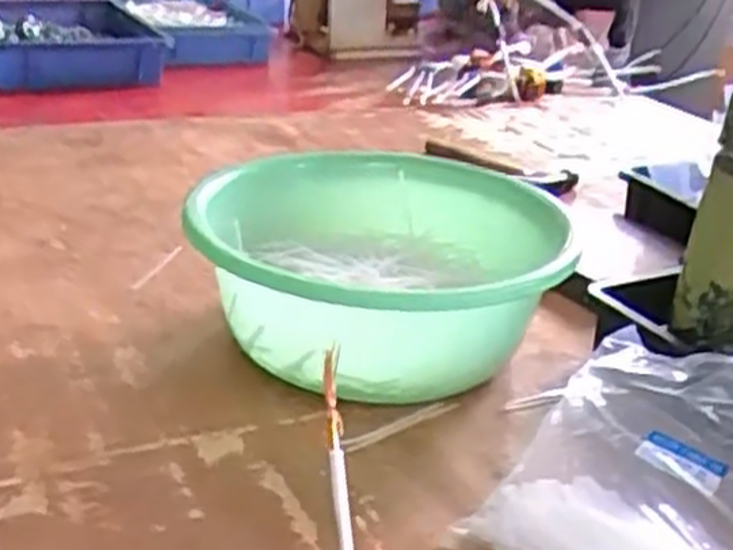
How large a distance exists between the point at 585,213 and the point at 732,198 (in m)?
0.387

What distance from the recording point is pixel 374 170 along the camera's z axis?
0.916 metres

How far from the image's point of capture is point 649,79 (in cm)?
189.7

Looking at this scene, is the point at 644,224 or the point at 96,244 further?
the point at 644,224

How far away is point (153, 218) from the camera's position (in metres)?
1.065

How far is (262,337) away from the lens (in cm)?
74.3

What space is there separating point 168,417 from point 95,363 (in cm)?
9.5

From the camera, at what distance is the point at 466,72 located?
65.45 inches

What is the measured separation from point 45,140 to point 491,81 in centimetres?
73.0

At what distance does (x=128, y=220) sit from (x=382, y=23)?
0.979 meters

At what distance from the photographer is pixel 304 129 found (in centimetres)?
136.7

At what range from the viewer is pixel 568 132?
5.031 feet

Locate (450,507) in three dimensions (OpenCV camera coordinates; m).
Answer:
(0.054, 0.150, 0.641)

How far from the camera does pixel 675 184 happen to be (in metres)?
1.097

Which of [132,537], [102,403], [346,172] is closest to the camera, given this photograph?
[132,537]

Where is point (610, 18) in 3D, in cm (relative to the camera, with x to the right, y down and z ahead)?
(51.9, -54.7, 210.5)

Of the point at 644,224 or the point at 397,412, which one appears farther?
the point at 644,224

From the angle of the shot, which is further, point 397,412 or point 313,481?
point 397,412

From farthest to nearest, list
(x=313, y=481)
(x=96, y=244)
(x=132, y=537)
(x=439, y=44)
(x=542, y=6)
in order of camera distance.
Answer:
(x=439, y=44)
(x=542, y=6)
(x=96, y=244)
(x=313, y=481)
(x=132, y=537)

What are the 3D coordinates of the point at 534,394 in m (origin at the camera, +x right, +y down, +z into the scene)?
(0.132, 0.094, 0.775)

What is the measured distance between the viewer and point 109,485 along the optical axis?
0.640 m

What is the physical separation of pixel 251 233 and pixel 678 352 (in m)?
0.384

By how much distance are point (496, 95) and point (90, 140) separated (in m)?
0.694
